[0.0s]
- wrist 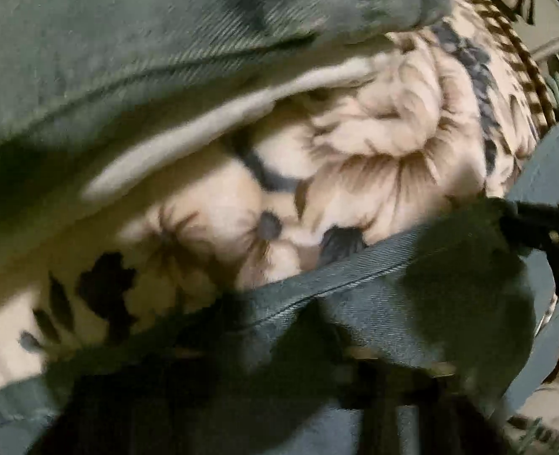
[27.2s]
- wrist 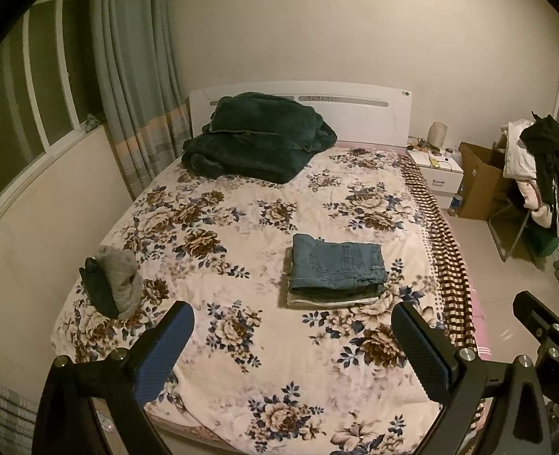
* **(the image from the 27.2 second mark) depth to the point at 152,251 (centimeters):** 93.2
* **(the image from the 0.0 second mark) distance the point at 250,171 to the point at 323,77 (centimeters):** 6.4
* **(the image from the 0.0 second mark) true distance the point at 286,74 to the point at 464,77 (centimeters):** 20.1
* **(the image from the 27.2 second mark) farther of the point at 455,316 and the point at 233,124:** point at 233,124
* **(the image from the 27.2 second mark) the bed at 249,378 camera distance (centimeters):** 57.2
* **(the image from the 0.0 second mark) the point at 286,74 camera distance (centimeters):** 10.2
